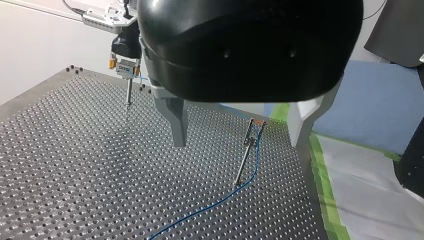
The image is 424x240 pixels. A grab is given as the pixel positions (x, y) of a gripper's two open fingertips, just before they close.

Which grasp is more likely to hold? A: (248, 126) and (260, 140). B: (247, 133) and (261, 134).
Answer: A

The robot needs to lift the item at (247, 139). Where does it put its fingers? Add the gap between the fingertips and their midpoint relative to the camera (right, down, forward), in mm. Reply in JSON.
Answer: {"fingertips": [[239, 133], [269, 133]], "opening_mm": 70, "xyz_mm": [82, 8, 631]}

